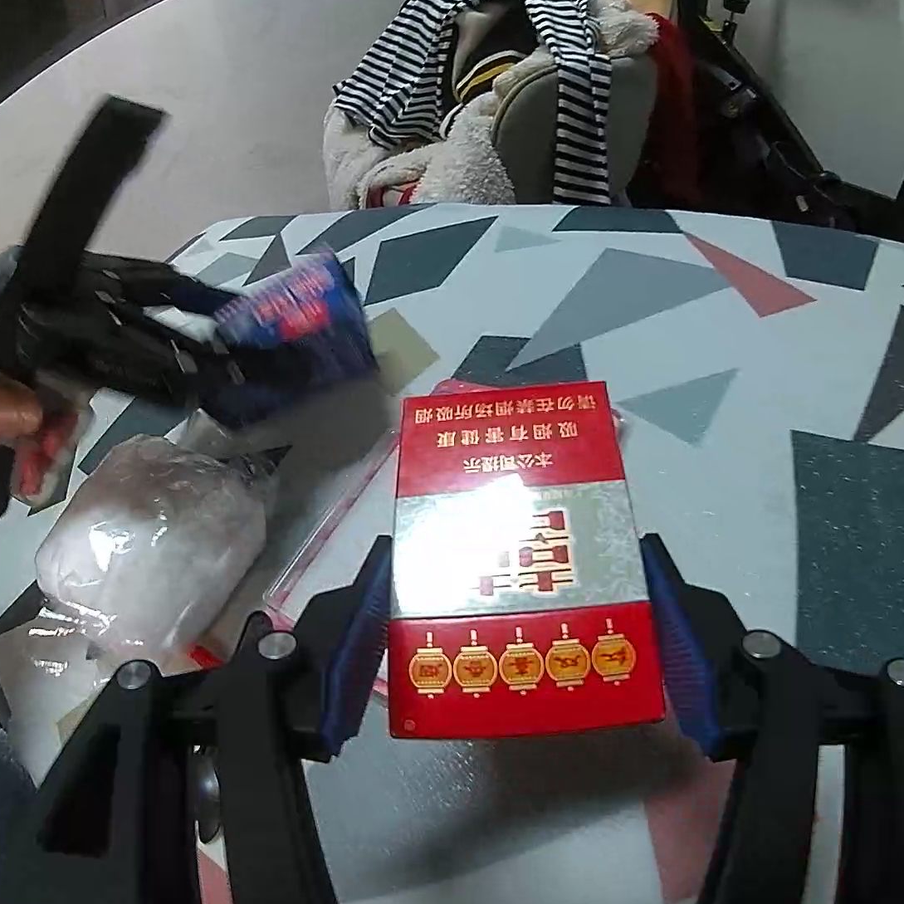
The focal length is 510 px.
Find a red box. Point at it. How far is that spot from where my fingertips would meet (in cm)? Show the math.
Where the fingertips would meet: pixel (523, 562), depth ≈ 12.9 cm
Red box: pixel (520, 624), depth ≈ 9.8 cm
Ahead = object depth - fingertip depth = 9.8 - 12.9 = -3.1 cm
Right of the fingertips ≈ -0.1 cm
Down from the fingertips ≈ 0.5 cm
Distance = √(ahead² + right² + down²) = √((-3.1)² + (-0.1)² + 0.5²) = 3.1 cm
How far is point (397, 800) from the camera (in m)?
0.128
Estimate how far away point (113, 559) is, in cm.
14.1
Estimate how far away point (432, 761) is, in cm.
13.8
